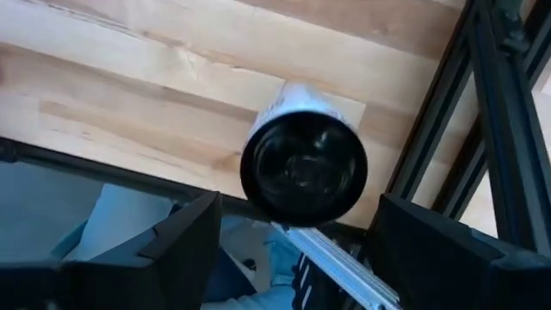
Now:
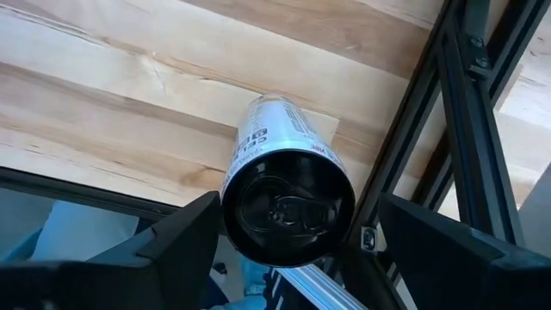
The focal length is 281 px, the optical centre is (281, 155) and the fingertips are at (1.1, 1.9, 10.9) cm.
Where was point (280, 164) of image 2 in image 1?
[295, 127]
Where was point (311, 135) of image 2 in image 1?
[326, 103]
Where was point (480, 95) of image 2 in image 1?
[515, 70]
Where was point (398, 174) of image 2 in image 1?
[427, 160]
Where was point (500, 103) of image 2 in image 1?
[542, 85]
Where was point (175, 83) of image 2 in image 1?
[207, 72]
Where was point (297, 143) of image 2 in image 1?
[311, 106]
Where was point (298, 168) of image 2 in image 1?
[312, 130]
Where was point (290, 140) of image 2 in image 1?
[305, 104]
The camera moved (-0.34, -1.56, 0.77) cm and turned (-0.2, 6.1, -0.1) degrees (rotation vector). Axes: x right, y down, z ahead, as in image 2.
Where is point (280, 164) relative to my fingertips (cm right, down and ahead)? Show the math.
Same point in image 1: (295, 127)
Lens distortion: small
Without the rotation = (295, 127) rotated by (0.2, -6.1, 0.1) degrees = (265, 126)
Parallax in y = 126 - 164 = -38 px
Pixels from centre = 126 - 155 = -29 px
Depth = (focal length * move down - pixels from centre * move ahead) / parallax = (281 * (-1.56) - (-29) * 0.77) / (-38) = (-438.36 - (-22.33)) / (-38) = -416.03 / (-38) = 10.9 cm
Right of the camera = (x - centre x) * depth / focal length = (280 - 281) * 10.9 / 281 = 0.0 cm
Down from the camera = (y - centre y) * depth / focal length = (164 - 155) * 10.9 / 281 = 0.3 cm
Offset = (right, down, depth) - fingertips = (0.0, 0.3, 10.9) - (1.1, 1.9, 10.9) = (-1.1, -1.6, 0.0) cm
Between the fingers? maybe
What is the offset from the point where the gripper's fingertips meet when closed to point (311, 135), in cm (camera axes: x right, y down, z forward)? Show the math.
Same point in image 1: (326, 103)
Lens distortion: small
Without the rotation = (326, 103) rotated by (0.2, -6.1, 0.1) degrees = (296, 103)
Parallax in y = 103 - 135 = -32 px
Pixels from centre = 103 - 155 = -52 px
Depth = (focal length * move down - pixels from centre * move ahead) / parallax = (281 * (-1.56) - (-52) * 0.77) / (-32) = (-438.36 - (-40.04)) / (-32) = -398.32 / (-32) = 12.4 cm
Right of the camera = (x - centre x) * depth / focal length = (311 - 281) * 12.4 / 281 = 1.3 cm
Down from the camera = (y - centre y) * depth / focal length = (135 - 155) * 12.4 / 281 = -0.9 cm
Offset = (right, down, depth) - fingertips = (1.3, -0.9, 12.4) - (1.1, 1.9, 10.9) = (0.2, -2.8, 1.5) cm
Between the fingers? no
